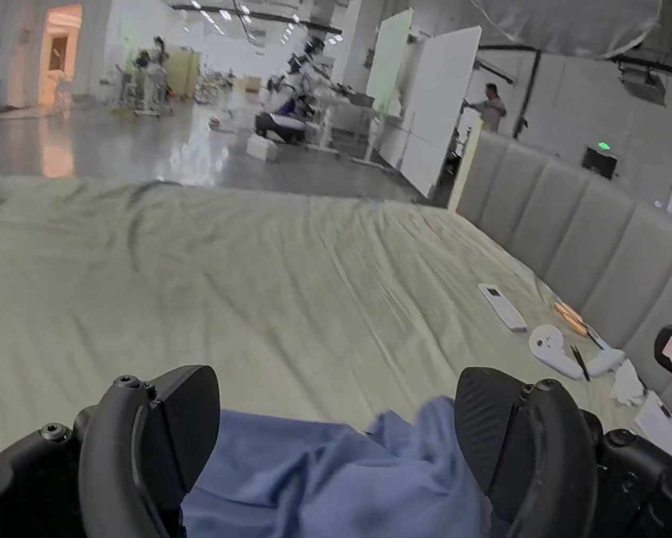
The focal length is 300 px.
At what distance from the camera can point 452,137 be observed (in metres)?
2.376

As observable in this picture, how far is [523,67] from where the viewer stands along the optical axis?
6183 mm

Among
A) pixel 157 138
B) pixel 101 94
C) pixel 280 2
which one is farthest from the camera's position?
pixel 280 2

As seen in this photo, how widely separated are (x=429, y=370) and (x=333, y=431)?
185 millimetres

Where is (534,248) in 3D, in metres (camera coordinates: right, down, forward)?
(0.591, -0.047, 0.767)

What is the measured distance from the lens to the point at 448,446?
1.053 feet

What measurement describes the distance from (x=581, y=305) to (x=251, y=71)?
23.444 ft

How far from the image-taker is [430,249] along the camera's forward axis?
78.4 cm

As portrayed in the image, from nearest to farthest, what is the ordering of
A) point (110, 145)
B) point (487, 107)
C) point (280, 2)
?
point (110, 145) < point (487, 107) < point (280, 2)

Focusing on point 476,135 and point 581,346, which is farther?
point 476,135

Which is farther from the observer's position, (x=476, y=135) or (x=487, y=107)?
(x=487, y=107)

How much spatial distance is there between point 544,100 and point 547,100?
98 millimetres

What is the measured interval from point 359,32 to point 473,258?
5665 mm

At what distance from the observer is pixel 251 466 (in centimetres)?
26.2

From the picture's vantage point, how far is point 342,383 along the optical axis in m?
0.384

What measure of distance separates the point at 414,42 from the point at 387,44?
46.3 cm

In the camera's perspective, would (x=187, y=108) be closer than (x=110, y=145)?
No

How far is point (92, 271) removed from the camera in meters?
0.412

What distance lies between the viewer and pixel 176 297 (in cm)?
43.2

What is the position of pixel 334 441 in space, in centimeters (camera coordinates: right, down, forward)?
(-0.2, 19.7, 31.0)

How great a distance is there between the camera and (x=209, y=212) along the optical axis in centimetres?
68.6

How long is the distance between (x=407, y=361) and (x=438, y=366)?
5.1cm

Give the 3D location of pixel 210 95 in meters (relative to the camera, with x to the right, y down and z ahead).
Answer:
(-2.750, -3.665, 5.362)
